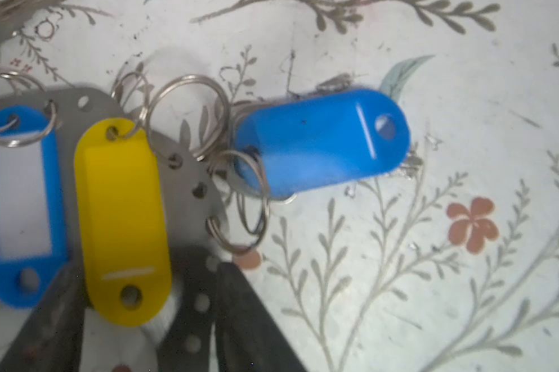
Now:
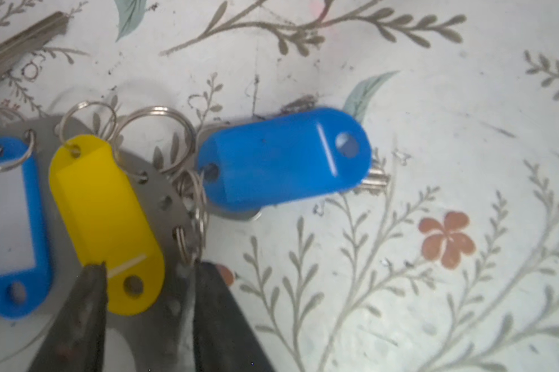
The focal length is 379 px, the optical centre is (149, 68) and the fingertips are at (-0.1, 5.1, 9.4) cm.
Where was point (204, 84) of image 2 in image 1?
[237, 56]
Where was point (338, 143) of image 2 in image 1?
[377, 126]
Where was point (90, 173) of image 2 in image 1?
[117, 159]
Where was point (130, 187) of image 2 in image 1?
[157, 175]
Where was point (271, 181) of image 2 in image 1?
[311, 163]
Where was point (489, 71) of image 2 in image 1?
[519, 61]
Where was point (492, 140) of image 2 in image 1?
[518, 129]
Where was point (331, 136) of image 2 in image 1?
[371, 119]
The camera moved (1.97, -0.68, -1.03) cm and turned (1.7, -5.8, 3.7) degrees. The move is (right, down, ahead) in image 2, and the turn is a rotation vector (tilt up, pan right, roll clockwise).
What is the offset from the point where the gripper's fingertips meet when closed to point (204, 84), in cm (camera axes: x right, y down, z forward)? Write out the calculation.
Same point in image 1: (237, 56)
Lens distortion: small
Without the rotation = (237, 56) rotated by (-1.7, 5.8, -3.7) degrees = (278, 60)
Disparity in x = 278 - 204 = 74 px
Pixels from centre = 278 - 149 = 129 px
Depth = (focal length * move right - pixels from centre * move ahead) / disparity = (379 * 1.97 - 129 * (-1.03)) / 74 = (746.63 - (-132.87)) / 74 = 879.5 / 74 = 11.9 cm
Right of the camera = (x - centre x) * depth / focal length = (204 - 149) * 11.9 / 379 = 1.7 cm
Down from the camera = (y - centre y) * depth / focal length = (84 - 68) * 11.9 / 379 = 0.5 cm
Offset = (right, down, depth) - fingertips = (1.7, 0.5, 11.9) - (-0.1, 5.1, 9.4) = (1.8, -4.6, 2.5) cm
Between the fingers? no
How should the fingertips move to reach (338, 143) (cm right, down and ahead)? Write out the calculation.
Same point in image 1: (377, 126)
Lens distortion: small
Without the rotation = (377, 126) rotated by (-1.7, 5.8, -3.7) degrees = (438, 125)
Disparity in x = 438 - 338 = 100 px
Pixels from centre = 438 - 149 = 289 px
Depth = (focal length * move right - pixels from centre * move ahead) / disparity = (379 * 1.97 - 289 * (-1.03)) / 100 = (746.63 - (-297.67)) / 100 = 1044.3 / 100 = 10.4 cm
Right of the camera: about 5.2 cm
Down from the camera: about 1.9 cm
Offset = (right, down, depth) - fingertips = (5.2, 1.9, 10.4) - (-0.1, 5.1, 9.4) = (5.3, -3.2, 1.0) cm
Between the fingers? no
